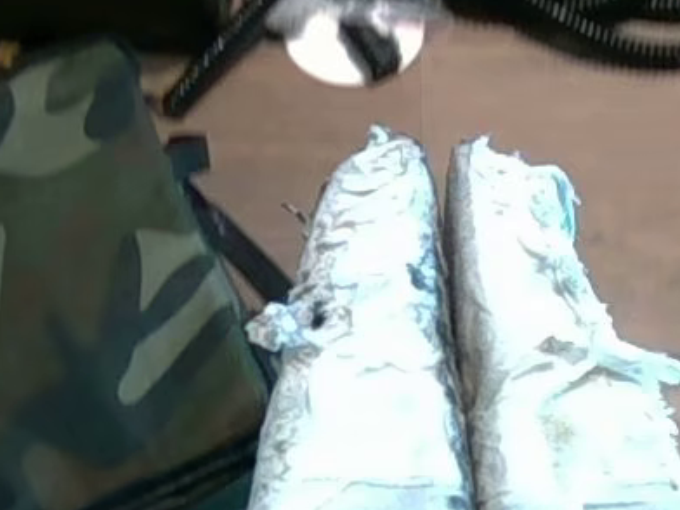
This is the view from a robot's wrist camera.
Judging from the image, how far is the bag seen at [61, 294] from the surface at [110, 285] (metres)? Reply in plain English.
A string stretched from the bag seen at [61, 294] to the surface at [110, 285] would measure 0.029 m.

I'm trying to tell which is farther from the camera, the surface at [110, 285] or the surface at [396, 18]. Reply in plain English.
Between the surface at [110, 285] and the surface at [396, 18], the more distant from the lens is the surface at [396, 18].

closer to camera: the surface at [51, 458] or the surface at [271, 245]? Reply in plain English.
Looking at the surface at [51, 458] and the surface at [271, 245], the camera sits closer to the surface at [51, 458].

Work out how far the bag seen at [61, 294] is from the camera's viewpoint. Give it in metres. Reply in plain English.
The estimated depth of the bag seen at [61, 294] from the camera is 0.640 m.

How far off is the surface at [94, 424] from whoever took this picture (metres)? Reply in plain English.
The camera is separated from the surface at [94, 424] by 0.612 m.

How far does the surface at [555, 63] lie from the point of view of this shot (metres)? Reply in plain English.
The z-distance from the camera to the surface at [555, 63] is 0.928 m.

